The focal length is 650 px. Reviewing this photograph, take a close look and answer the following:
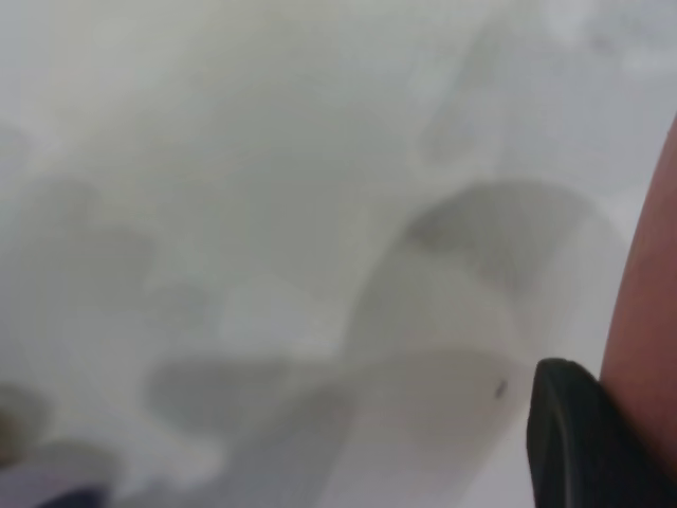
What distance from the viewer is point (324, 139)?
319 mm

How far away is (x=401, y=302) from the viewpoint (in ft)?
1.000

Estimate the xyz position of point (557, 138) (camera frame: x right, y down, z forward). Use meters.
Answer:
(0.112, -0.065, 0.345)

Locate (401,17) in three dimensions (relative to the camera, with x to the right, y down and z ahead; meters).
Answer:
(0.029, -0.128, 0.341)

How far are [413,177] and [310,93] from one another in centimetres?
6.6

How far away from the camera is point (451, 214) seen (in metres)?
0.321

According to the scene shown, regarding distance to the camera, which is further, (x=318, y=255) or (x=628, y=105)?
(x=628, y=105)

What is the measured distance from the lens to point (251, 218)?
0.299 m

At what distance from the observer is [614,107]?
356 mm

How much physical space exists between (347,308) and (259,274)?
4.3cm

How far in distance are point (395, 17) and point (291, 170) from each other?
10.4 centimetres

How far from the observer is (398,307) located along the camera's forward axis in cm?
30.4

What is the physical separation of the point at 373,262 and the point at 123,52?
0.501 feet

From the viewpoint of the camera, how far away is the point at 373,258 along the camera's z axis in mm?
307

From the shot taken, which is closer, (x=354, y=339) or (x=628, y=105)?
(x=354, y=339)

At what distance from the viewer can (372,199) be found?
31.6 centimetres
